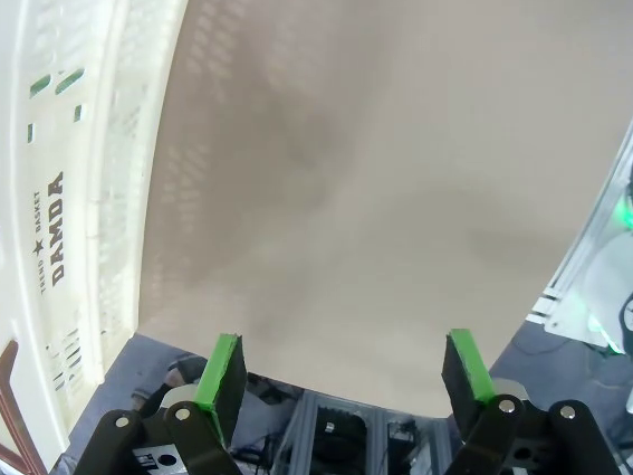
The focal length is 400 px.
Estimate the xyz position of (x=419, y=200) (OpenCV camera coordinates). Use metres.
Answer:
(0.079, -0.028, 0.305)

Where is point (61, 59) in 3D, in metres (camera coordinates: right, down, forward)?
(-0.121, -0.084, 0.152)

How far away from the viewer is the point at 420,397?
1.334 ft

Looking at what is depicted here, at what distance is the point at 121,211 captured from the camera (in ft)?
0.95

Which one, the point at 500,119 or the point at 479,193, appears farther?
the point at 479,193

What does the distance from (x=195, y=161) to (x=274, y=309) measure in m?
0.15

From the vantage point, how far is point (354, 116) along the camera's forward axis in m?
0.28

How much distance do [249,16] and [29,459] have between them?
0.35m

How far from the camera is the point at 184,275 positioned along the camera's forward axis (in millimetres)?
361

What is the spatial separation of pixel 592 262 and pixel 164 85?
524 mm

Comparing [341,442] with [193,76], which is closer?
[193,76]

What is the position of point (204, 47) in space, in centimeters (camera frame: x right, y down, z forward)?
(-8.2, -13.8, 26.6)

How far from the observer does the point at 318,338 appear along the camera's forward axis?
0.38 metres

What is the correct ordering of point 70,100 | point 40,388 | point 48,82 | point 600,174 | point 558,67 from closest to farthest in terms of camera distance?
point 48,82, point 70,100, point 40,388, point 558,67, point 600,174

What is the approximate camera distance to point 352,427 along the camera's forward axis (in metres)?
1.42

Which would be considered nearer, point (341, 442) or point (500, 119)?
point (500, 119)

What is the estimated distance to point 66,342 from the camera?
0.25m

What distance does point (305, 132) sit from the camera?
0.29m

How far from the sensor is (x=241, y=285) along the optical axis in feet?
1.18

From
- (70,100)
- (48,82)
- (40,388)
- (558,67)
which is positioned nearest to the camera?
(48,82)

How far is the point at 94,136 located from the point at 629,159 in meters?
0.54

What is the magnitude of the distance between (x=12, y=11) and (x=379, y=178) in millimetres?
258

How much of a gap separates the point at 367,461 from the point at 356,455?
6.1 cm
